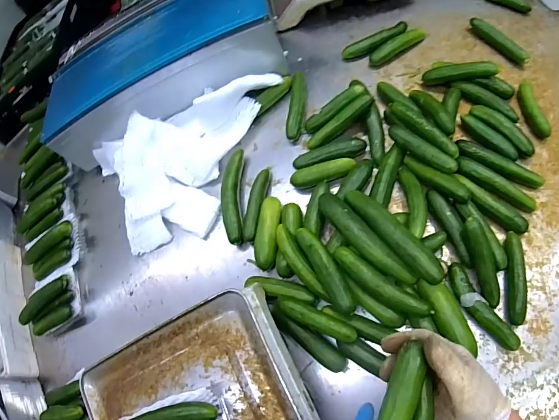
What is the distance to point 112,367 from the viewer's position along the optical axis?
484mm

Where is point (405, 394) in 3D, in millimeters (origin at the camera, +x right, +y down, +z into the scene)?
(110, 166, 295)

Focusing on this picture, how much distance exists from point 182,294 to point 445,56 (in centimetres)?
64.9

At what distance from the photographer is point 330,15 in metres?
0.783

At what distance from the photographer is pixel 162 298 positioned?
625 mm

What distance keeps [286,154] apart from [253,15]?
0.824ft

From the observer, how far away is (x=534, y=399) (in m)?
0.394

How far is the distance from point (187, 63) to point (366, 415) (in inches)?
23.21

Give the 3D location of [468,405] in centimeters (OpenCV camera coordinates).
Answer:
(16.9, 17.8, 27.8)

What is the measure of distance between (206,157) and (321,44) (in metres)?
0.327

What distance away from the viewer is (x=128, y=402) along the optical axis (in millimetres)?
473

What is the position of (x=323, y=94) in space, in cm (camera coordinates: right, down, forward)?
(7.3, -21.5, 67.2)

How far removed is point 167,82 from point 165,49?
6.7cm

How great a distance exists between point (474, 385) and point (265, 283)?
0.326 metres

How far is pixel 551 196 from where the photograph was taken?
48.9cm

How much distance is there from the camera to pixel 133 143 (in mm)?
659

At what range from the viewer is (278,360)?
436mm

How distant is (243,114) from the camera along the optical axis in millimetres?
668
